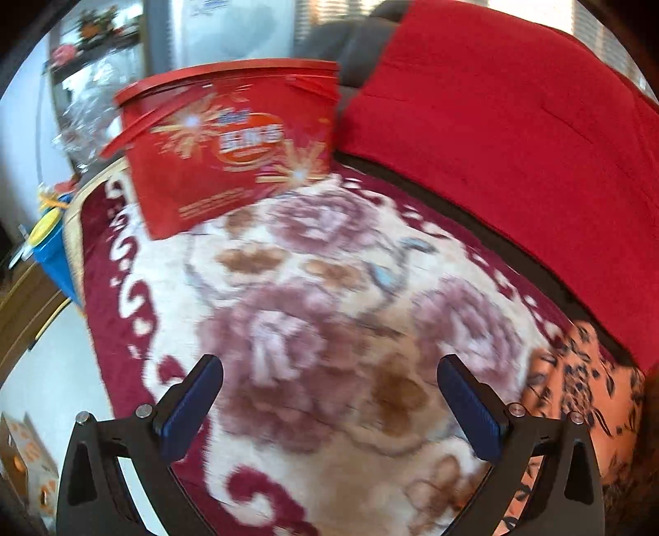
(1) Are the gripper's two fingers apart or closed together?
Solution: The gripper's fingers are spread apart.
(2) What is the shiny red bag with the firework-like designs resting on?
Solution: The floral blanket
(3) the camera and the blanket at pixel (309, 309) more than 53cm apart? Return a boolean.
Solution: False
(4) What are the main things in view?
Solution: In view are a floral blanket, a red bag, a red cloth over a dark seat, an orange patterned cloth, a blue container and the gripper's two fingers.
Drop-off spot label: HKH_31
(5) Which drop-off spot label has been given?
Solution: The drop-off spot label is HKH_31.
